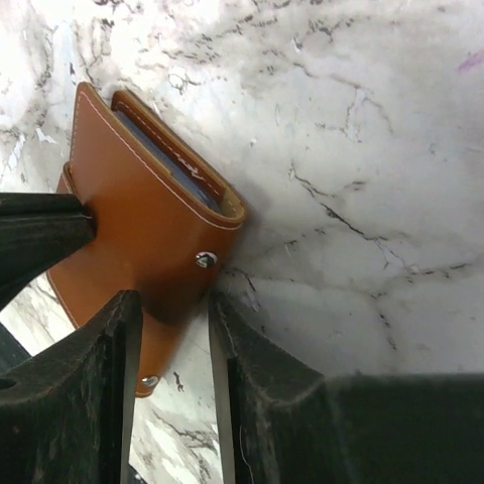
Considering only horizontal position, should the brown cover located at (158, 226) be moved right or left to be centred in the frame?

right

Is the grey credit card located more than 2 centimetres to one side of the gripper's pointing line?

yes

